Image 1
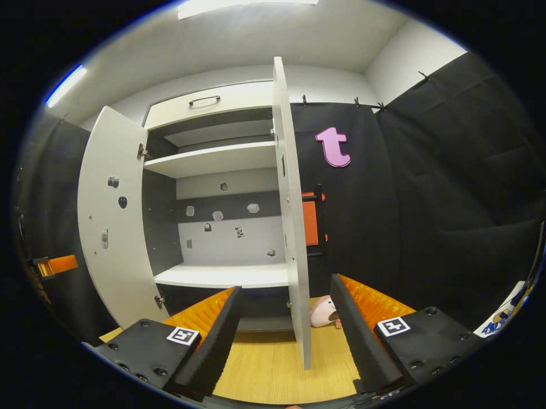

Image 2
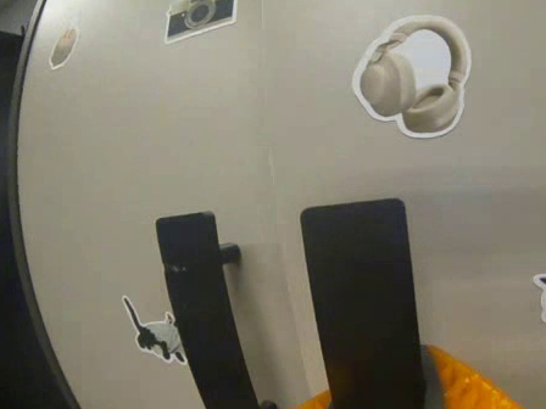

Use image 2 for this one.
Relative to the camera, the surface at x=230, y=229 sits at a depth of 16.6 centimeters.
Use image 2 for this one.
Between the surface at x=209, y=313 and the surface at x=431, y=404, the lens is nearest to the surface at x=431, y=404.
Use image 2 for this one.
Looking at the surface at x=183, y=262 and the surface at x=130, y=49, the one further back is the surface at x=130, y=49.
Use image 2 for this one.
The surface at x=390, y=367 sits 10.0 centimeters from the camera.
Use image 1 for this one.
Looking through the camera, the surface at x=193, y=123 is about 57.2 centimeters away.
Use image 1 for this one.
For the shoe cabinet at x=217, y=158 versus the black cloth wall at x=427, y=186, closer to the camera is the shoe cabinet.
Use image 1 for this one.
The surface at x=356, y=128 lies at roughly 99.8 centimeters from the camera.
